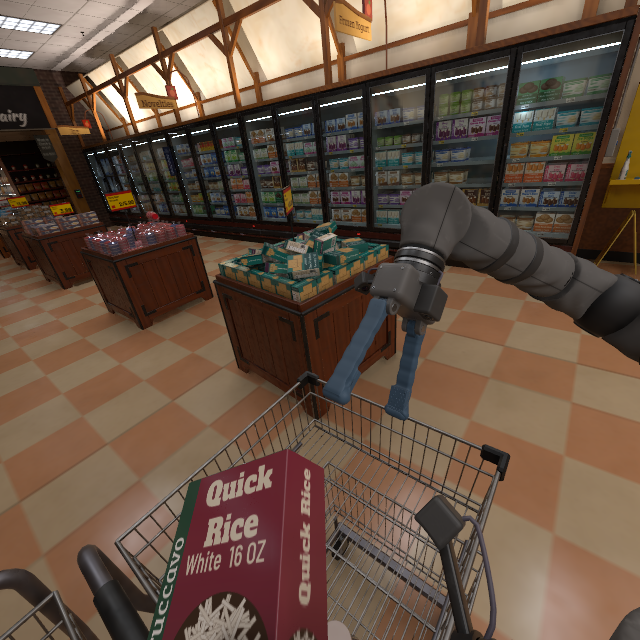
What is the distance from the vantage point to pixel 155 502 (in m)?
1.657

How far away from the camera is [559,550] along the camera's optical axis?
4.228 feet

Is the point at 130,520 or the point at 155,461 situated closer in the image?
the point at 130,520

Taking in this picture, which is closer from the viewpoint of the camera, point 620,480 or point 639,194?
point 620,480

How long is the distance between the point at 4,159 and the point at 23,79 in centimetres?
361.1

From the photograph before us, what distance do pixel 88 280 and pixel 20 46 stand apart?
222.34 inches

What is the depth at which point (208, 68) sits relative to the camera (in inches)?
227.19

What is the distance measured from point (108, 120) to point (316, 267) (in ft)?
34.836

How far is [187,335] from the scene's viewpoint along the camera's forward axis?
126.44 inches

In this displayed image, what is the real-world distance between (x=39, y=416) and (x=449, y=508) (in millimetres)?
3099

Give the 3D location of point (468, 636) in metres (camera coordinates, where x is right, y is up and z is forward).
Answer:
(0.085, -0.180, 0.181)

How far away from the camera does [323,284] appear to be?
1783 mm

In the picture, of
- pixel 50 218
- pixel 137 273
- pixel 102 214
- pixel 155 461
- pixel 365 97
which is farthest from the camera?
pixel 102 214

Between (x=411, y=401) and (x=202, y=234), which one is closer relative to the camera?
(x=411, y=401)

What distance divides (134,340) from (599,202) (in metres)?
5.252

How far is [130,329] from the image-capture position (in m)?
3.467

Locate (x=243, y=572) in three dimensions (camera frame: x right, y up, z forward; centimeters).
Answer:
(-6.3, -20.8, 26.1)

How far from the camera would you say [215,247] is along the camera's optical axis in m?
6.259

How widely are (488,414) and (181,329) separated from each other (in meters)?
2.890

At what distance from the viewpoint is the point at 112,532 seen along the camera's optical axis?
1.543 m

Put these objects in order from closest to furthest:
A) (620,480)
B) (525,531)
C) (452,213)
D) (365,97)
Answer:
(452,213)
(525,531)
(620,480)
(365,97)

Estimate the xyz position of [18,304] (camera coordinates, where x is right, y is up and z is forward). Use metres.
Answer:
(-4.315, 0.222, 4.552)

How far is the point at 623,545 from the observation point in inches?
50.43
